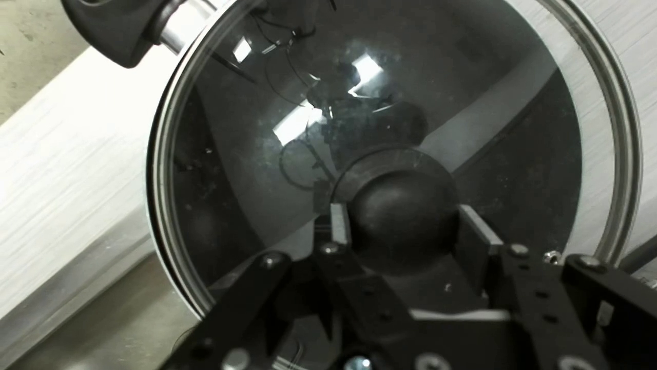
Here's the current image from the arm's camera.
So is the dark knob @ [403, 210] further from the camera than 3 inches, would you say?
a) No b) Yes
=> b)
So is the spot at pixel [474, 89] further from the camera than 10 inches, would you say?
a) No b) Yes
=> a)
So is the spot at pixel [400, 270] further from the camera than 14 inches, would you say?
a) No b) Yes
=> a)
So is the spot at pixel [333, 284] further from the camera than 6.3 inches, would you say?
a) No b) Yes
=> a)
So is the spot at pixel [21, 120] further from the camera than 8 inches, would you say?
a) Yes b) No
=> a)
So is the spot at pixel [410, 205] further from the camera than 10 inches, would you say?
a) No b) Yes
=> a)
